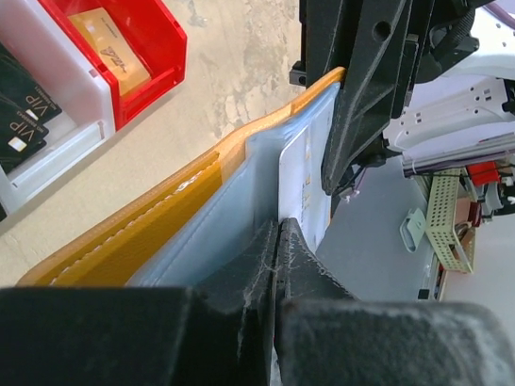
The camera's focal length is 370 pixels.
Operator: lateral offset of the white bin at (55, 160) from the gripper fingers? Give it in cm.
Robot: 20.9 cm left.
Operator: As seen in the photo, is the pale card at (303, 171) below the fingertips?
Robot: No.
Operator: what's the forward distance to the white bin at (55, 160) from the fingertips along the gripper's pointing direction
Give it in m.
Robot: About 0.138 m.
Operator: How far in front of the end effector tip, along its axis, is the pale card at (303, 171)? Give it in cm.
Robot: About 1.5 cm.
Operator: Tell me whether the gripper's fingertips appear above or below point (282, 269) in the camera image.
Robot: Above.
